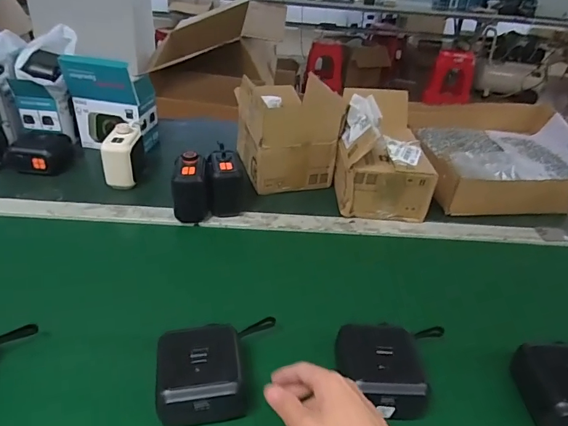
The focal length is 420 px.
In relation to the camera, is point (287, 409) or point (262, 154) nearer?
point (287, 409)

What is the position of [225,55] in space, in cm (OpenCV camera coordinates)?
(-27.1, -73.6, 197.6)

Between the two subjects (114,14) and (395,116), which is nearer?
(395,116)

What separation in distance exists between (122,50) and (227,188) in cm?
183.4

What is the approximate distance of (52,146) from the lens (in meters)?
0.804

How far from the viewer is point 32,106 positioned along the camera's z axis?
845mm

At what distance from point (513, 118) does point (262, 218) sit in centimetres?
83.3

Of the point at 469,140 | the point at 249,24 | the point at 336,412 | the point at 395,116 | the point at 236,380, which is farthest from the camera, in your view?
the point at 249,24

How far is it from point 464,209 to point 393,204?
14.8 cm

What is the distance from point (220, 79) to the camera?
203.7 centimetres

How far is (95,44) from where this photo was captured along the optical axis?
87.08 inches

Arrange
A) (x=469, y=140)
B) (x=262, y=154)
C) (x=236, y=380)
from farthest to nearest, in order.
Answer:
(x=469, y=140)
(x=262, y=154)
(x=236, y=380)

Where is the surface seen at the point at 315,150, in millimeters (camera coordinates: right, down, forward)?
(59, -117, 793)

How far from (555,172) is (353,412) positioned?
0.873 m

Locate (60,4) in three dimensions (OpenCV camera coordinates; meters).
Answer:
(-1.128, -1.053, 2.137)

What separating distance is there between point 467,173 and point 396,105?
201mm

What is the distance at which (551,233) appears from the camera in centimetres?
76.2

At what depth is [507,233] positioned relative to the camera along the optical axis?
0.758 meters

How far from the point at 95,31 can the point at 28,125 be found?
5.281 ft

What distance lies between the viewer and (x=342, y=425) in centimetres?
32.8

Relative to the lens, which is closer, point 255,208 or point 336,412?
point 336,412

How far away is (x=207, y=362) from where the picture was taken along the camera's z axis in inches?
17.45

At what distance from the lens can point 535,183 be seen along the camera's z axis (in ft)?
2.527
